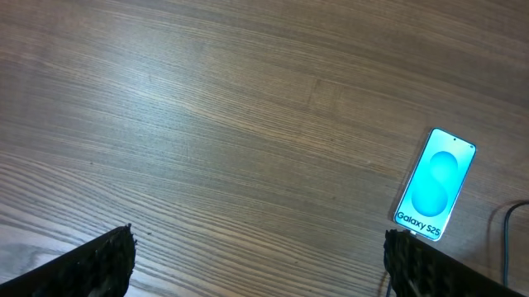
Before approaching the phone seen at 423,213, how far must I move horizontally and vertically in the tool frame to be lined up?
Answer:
Right by 22.1 cm, then down by 17.1 cm
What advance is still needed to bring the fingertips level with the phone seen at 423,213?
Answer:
22.3 cm
